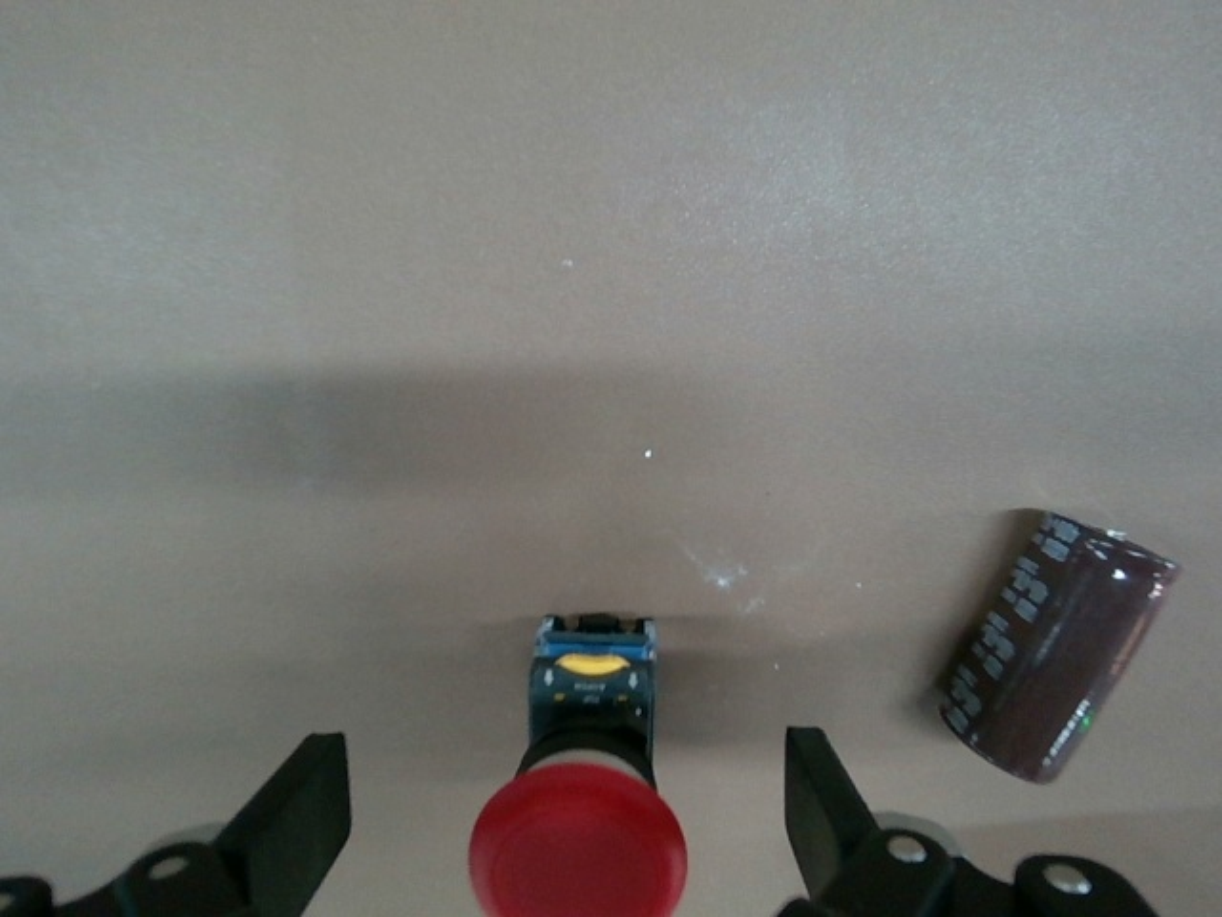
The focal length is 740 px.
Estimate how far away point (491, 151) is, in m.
0.172
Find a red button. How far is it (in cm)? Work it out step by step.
Position in the image: (575, 839)
Endpoints: (472, 840), (684, 840)
Span in the image = 684 - 472 = 212 px
Real span ~ 3.6 cm
Depth = focal length * real span / span in the image = 740 * 3.6 / 212 = 12.6 cm
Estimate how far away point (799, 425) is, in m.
0.184
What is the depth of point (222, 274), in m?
0.179
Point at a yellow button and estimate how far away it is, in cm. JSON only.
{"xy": [596, 667], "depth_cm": 16.0}
